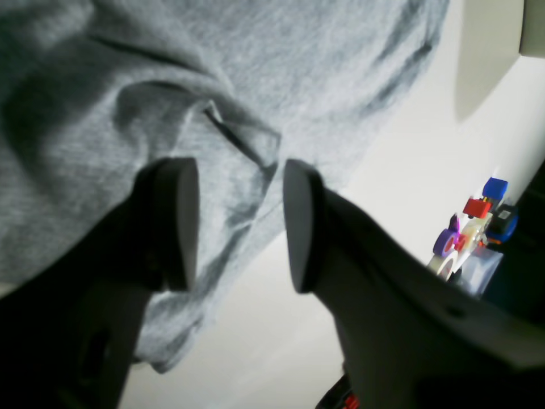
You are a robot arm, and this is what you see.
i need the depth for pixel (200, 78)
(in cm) Close to 15.1 centimeters.
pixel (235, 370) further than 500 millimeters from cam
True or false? false
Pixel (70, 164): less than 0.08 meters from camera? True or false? false
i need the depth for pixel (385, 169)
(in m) 0.358 meters or so.
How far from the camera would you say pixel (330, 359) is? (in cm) I'd say 45.4 centimeters.
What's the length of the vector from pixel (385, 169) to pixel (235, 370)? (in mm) Roughly 259 millimeters.
